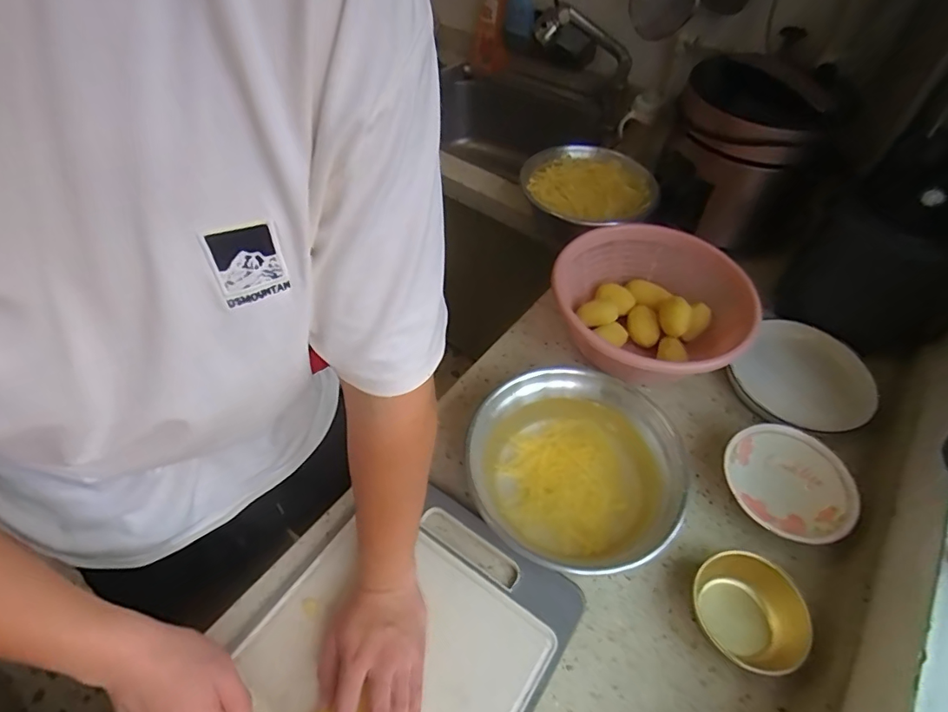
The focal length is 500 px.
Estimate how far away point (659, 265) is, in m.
0.698
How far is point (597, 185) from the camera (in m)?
0.909
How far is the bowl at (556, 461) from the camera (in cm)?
61.3
